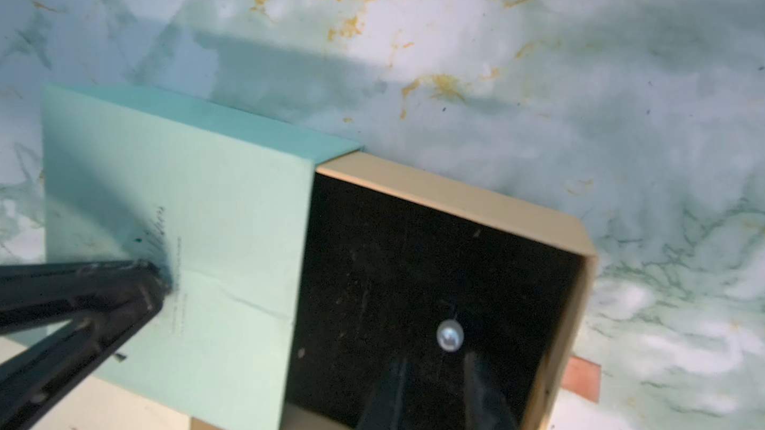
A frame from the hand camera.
Distance from the fingertips to the mint-green card sleeve at 180,181: 90 millimeters.
